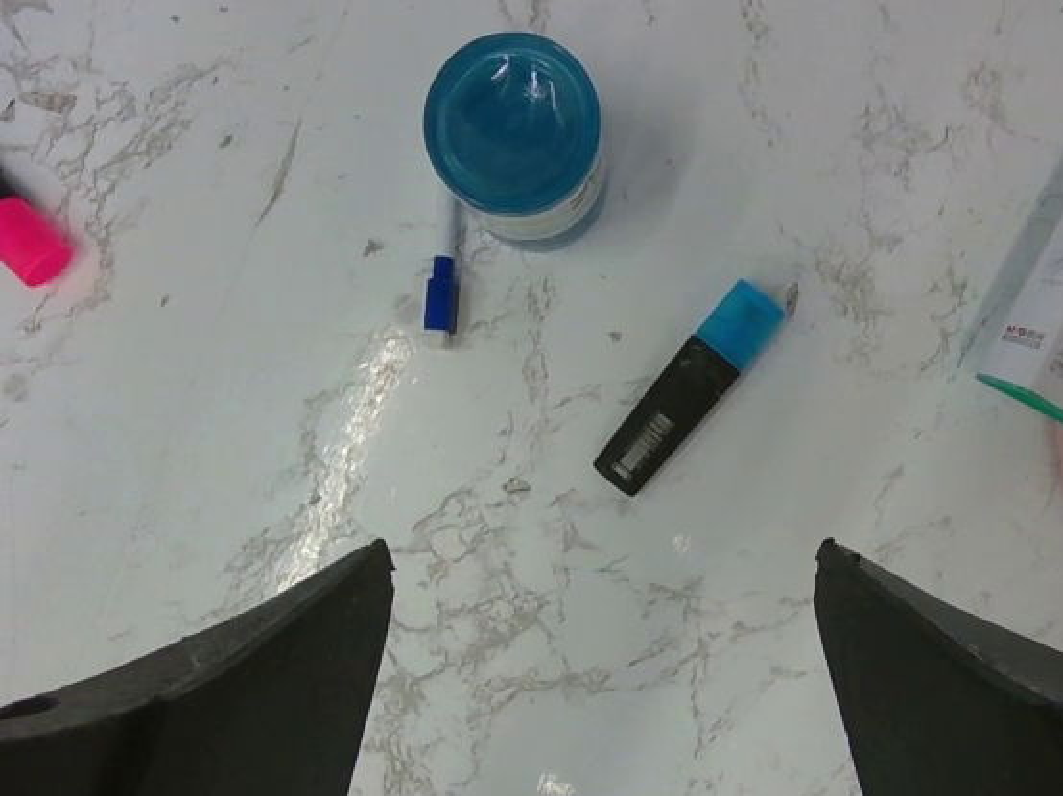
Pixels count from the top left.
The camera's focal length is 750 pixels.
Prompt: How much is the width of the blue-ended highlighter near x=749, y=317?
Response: Roughly 2.6 cm

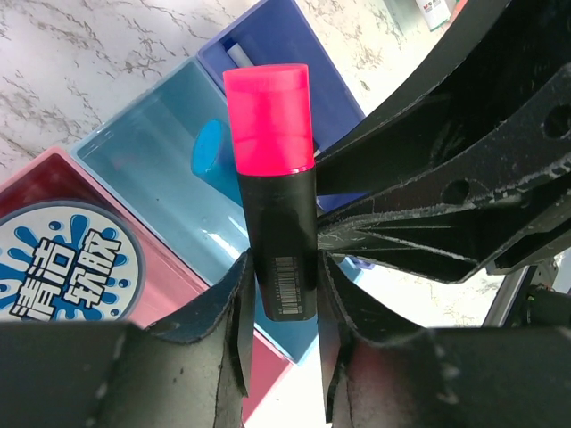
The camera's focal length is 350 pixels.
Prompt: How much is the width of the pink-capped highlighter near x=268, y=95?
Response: Roughly 2.6 cm

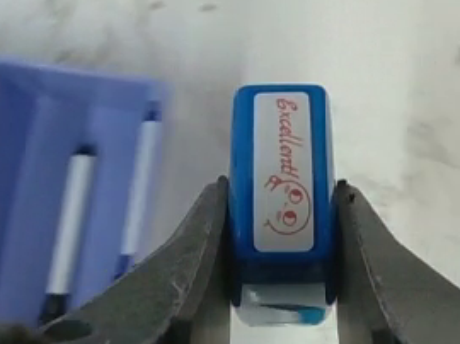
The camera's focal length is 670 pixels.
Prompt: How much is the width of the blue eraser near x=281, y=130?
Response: Roughly 1.9 cm

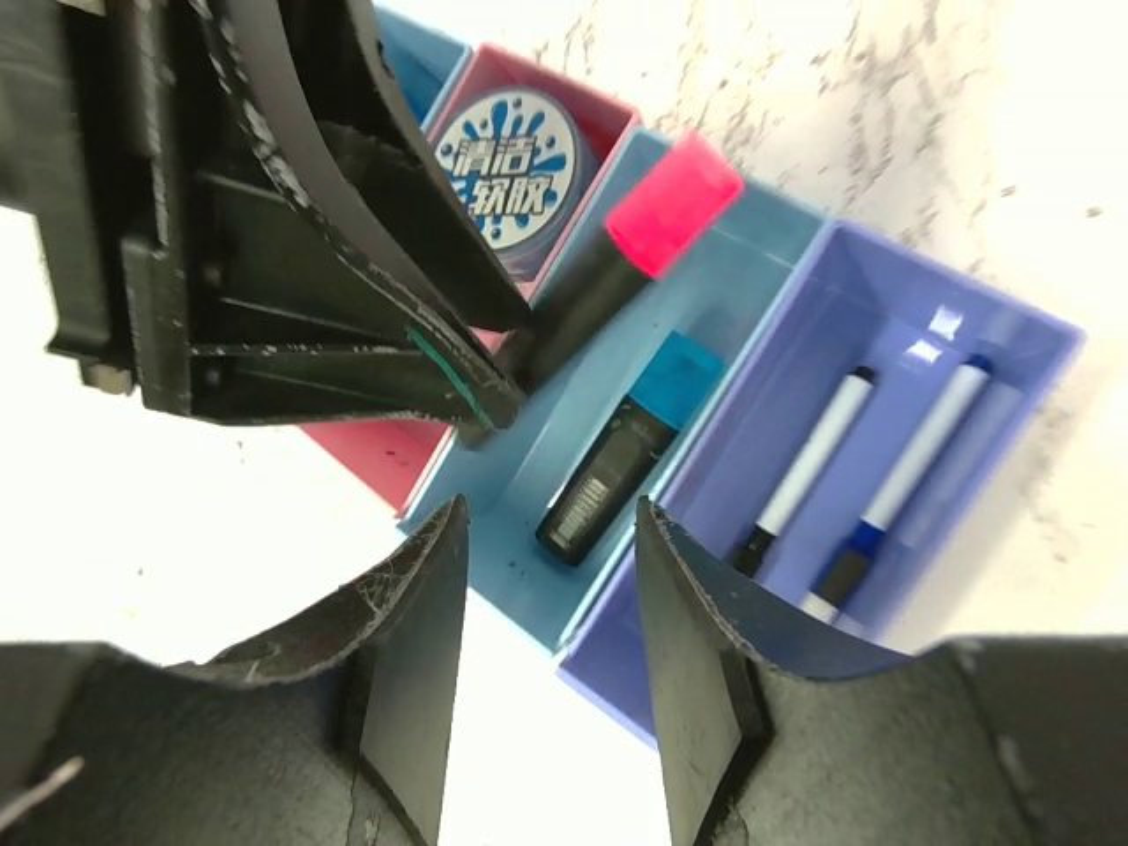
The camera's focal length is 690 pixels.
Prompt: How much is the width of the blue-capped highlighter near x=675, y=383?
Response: Roughly 2.5 cm

